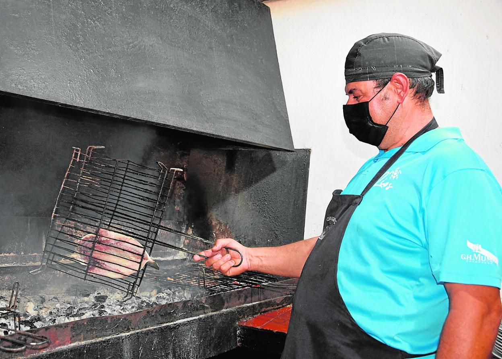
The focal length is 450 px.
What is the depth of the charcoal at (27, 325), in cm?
202.7
